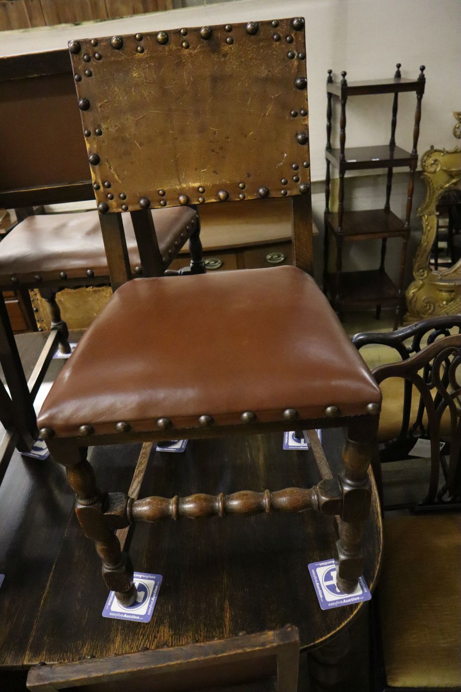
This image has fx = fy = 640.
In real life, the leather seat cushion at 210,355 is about 17.2 inches long.
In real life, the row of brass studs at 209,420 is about 19.3 inches long.
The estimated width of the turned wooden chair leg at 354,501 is 1.7 inches.
